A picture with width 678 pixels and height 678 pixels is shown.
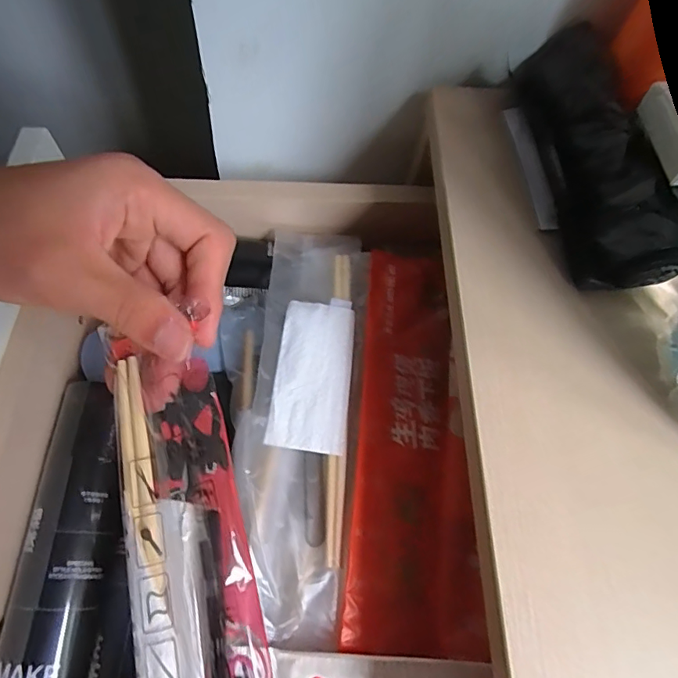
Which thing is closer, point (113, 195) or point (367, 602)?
point (113, 195)

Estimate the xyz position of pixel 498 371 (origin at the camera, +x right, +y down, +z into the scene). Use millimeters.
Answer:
(70, 14, 220)

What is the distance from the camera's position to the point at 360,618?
0.238 metres

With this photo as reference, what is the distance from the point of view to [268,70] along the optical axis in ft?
1.005

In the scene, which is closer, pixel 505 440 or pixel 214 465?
pixel 214 465

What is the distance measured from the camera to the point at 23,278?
0.523 ft

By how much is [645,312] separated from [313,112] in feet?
0.807

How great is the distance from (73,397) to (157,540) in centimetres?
15.0

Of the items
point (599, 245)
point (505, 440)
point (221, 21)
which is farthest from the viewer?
point (221, 21)

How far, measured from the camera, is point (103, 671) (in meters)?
0.222

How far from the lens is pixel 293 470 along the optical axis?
26.6 cm

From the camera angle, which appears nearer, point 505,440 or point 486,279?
point 505,440

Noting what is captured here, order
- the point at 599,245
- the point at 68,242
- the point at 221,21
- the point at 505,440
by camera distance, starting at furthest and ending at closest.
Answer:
the point at 221,21 > the point at 599,245 > the point at 505,440 > the point at 68,242

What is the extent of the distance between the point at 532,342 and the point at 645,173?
95 millimetres

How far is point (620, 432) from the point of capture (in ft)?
0.700

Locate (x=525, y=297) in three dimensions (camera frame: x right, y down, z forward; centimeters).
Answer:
(9.0, -2.1, 23.8)

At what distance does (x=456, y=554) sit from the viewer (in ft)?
0.854

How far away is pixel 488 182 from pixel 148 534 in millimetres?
237

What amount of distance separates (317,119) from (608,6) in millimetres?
182

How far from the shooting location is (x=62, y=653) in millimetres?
229

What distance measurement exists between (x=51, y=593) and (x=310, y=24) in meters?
0.351

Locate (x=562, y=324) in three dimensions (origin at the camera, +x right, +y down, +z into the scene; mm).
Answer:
(105, -7, 234)

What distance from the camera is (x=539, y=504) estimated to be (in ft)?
0.644
